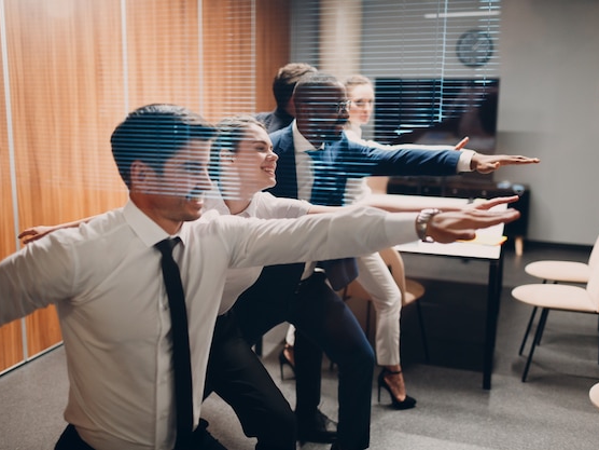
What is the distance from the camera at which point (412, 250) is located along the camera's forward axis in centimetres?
280

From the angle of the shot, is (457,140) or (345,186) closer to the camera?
(345,186)

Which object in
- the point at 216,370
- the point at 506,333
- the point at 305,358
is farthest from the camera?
the point at 506,333

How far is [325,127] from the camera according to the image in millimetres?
1745

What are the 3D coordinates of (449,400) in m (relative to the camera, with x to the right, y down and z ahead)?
(0.67, 0.79, 2.68)

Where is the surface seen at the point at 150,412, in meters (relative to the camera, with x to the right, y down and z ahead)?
(-0.32, 0.41, 1.28)

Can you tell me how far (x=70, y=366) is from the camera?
4.28ft

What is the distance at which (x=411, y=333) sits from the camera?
3.49 m

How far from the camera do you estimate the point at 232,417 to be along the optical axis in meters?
2.50

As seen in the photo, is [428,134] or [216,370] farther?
[428,134]

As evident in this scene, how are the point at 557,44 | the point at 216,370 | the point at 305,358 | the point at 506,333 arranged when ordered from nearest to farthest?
the point at 216,370
the point at 305,358
the point at 506,333
the point at 557,44

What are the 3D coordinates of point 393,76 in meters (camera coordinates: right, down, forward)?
(0.29, -0.46, 1.82)

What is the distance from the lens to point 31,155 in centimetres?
282

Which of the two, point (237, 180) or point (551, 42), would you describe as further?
point (551, 42)

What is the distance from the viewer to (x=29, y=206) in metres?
2.81

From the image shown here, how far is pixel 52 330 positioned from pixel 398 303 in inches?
71.0

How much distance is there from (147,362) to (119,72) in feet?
7.28

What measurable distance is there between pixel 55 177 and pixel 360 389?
1920 millimetres

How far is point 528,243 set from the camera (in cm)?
589

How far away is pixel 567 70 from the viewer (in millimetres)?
5425

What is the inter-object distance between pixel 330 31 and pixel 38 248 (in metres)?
1.47

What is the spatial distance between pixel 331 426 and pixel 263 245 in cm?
132

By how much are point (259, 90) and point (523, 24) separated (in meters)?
3.31
